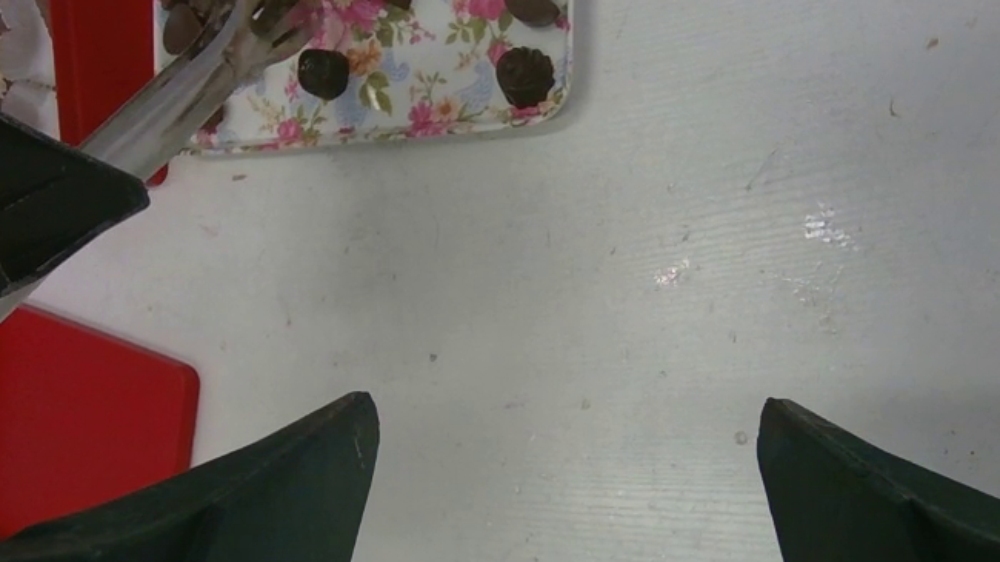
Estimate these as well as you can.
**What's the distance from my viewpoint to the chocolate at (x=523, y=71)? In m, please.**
approximately 0.328 metres

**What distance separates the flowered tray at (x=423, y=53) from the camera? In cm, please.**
approximately 36.2 centimetres

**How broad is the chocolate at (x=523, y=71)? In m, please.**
approximately 0.029 metres

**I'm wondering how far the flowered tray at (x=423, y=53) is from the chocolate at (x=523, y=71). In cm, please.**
approximately 7.1 centimetres

